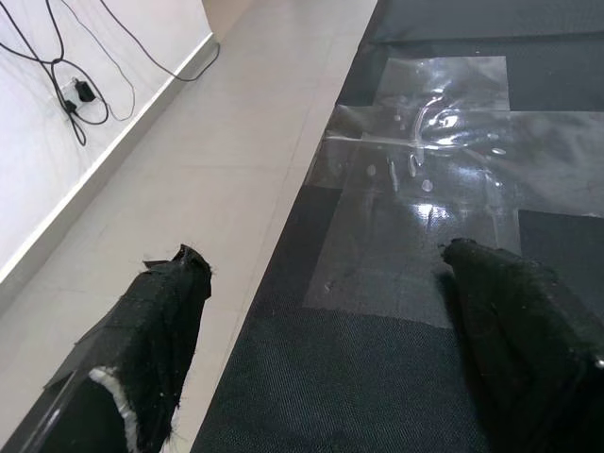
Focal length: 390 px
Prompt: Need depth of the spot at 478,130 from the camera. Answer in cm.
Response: 18.1 centimeters

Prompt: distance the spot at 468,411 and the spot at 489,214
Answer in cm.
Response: 7.6 centimeters

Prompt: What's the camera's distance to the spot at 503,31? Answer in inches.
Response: 9.8 inches

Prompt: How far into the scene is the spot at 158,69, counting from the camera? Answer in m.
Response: 1.369 meters

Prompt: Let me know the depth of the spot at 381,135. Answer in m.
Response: 0.190 meters

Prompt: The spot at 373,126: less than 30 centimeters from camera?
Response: Yes

